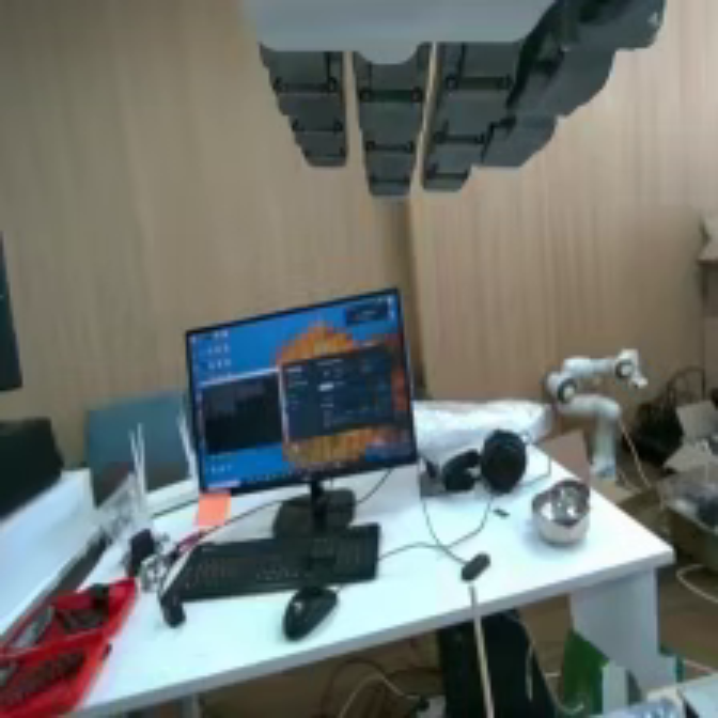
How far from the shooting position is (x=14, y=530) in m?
1.001

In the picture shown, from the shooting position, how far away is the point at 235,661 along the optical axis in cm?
71.3

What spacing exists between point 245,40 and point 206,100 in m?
0.358

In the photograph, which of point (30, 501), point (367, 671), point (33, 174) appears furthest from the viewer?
point (33, 174)

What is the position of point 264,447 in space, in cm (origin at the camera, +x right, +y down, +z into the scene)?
(-24.4, 16.6, 107.8)

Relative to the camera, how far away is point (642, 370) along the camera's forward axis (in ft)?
9.367

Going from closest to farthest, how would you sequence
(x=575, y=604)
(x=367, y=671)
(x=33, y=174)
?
(x=575, y=604), (x=367, y=671), (x=33, y=174)

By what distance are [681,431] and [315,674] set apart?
2.470 metres

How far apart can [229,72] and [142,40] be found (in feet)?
1.668

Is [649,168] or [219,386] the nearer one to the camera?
[219,386]

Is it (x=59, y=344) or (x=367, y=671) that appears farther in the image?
(x=59, y=344)

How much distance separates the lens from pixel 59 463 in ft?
3.913

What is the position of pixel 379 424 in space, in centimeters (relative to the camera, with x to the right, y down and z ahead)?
(3.9, 12.2, 106.2)

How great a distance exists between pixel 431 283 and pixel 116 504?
186.6 centimetres

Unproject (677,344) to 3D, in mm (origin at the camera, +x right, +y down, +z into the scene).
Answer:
(2075, -64, 2876)

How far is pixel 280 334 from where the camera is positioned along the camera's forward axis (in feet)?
3.541

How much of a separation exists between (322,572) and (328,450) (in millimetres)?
252

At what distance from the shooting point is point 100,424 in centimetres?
245.7

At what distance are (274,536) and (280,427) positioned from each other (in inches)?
7.63

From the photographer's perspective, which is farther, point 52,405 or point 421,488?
point 52,405

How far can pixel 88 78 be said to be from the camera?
99.57 inches

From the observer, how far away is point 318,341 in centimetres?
107.4

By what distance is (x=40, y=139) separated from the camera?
2515mm
